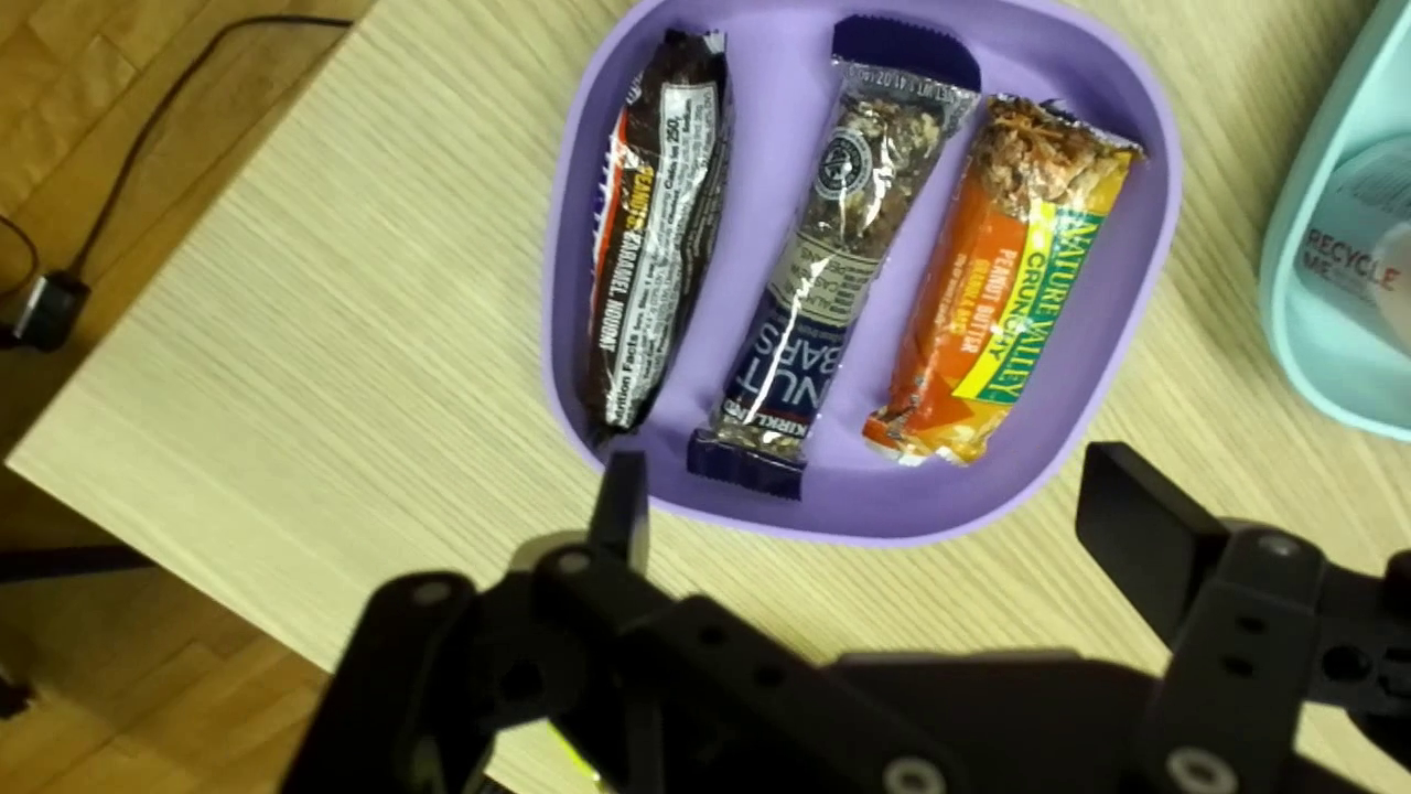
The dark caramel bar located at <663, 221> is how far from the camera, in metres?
The z-distance from the camera to the dark caramel bar located at <663, 221> is 0.247m.

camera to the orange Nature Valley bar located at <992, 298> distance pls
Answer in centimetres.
The orange Nature Valley bar located at <992, 298> sits 24.7cm from the camera.

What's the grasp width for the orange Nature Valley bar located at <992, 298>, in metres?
To grasp the orange Nature Valley bar located at <992, 298>, the gripper must open about 0.043m.

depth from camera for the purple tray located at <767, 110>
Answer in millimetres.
Seen from the camera, the purple tray located at <767, 110> lies at a depth of 251mm.

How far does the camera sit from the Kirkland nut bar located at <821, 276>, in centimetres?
Looking through the camera, the Kirkland nut bar located at <821, 276> is about 24.9cm away.

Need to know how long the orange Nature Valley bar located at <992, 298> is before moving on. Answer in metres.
At full length, the orange Nature Valley bar located at <992, 298> measures close to 0.120m.

